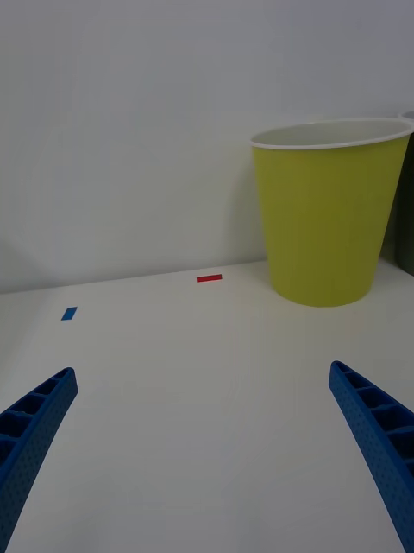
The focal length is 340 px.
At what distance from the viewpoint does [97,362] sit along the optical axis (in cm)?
45.3

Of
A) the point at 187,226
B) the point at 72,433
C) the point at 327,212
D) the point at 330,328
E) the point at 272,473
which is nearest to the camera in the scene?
the point at 272,473

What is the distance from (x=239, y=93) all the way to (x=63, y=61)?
0.859 ft

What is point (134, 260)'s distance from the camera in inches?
25.61

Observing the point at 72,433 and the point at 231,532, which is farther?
the point at 72,433

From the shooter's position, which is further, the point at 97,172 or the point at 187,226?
the point at 187,226

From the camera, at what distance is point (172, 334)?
0.486 m

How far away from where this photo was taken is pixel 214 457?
315 mm

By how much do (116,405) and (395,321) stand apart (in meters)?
0.369

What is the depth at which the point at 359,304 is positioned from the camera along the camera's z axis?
0.490m

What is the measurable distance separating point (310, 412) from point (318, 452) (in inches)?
1.70

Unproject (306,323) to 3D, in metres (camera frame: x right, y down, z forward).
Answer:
(0.139, 0.062, 0.469)

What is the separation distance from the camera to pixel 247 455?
0.312 m

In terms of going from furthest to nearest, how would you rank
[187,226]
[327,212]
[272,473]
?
[187,226] > [327,212] > [272,473]

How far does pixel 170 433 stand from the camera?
13.48 inches

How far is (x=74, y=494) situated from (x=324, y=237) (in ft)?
1.275

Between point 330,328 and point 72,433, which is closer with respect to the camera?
point 72,433

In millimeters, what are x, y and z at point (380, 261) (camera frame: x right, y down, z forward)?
(304, -30, 587)

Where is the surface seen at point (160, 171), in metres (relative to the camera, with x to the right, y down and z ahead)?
(-0.076, -0.179, 0.569)

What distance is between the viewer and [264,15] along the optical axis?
465 millimetres

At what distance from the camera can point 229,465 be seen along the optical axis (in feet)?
1.005

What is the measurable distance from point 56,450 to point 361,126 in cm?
57.4

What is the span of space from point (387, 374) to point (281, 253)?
205 mm
